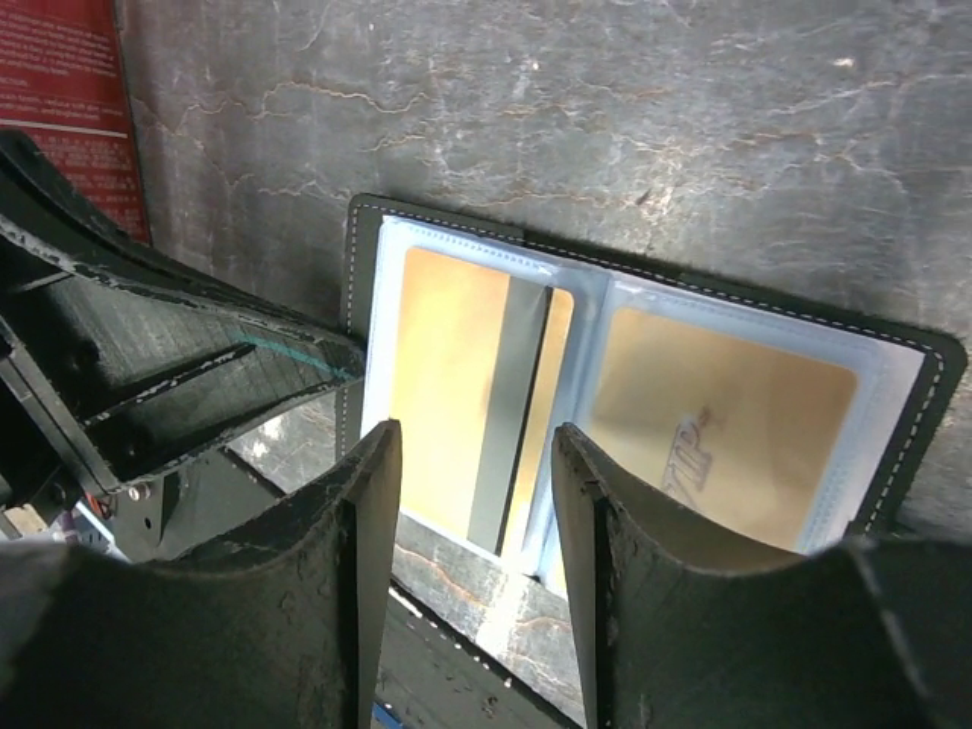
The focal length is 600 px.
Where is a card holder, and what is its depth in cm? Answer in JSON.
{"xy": [784, 413], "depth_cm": 13.5}
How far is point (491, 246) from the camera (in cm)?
16.6
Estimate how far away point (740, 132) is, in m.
0.131
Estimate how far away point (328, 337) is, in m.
0.188
